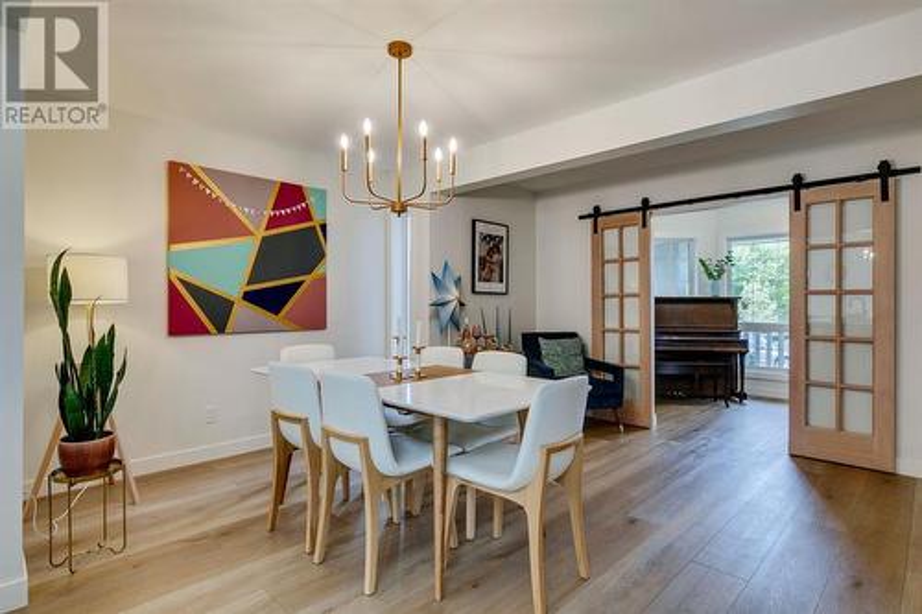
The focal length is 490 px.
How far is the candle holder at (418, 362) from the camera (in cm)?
268.8
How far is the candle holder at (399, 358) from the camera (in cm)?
268.9
